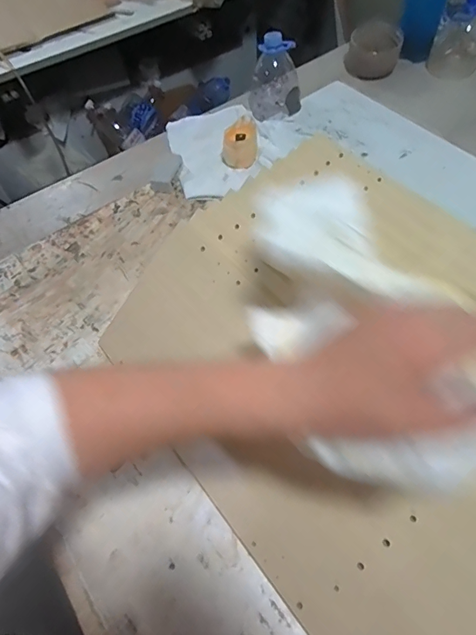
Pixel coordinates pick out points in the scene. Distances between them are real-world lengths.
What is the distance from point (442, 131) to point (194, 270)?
0.61 meters

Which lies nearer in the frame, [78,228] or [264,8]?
[78,228]

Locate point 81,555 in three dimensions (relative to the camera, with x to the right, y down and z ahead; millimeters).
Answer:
(-159, 241, 416)

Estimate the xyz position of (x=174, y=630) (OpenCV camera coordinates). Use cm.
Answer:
(-5.9, 29.1, 38.3)

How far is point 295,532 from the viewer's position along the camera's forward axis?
1.259 ft

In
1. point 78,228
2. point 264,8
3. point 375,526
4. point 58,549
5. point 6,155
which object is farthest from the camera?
point 264,8

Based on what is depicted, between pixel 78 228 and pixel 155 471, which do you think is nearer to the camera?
pixel 155 471

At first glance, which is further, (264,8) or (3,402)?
(264,8)

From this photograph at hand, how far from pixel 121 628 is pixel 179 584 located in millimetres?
63

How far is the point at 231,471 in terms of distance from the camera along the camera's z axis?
0.41 metres

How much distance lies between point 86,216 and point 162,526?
498mm

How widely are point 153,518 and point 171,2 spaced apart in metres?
1.33

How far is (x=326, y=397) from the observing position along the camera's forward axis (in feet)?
0.79

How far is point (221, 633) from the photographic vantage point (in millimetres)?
380

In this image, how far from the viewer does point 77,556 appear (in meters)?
0.41

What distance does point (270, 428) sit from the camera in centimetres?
25.3

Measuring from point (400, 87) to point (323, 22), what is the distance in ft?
2.71

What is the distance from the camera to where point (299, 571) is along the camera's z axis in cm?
37.6

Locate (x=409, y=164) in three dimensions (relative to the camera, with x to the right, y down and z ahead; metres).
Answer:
(0.300, -0.268, 0.720)

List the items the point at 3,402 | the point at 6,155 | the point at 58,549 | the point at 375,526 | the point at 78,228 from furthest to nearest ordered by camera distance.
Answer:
the point at 6,155 > the point at 78,228 > the point at 58,549 > the point at 375,526 > the point at 3,402

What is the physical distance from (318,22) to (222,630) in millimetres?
1750

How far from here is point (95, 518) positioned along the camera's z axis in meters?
0.43

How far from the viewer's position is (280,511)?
15.48 inches
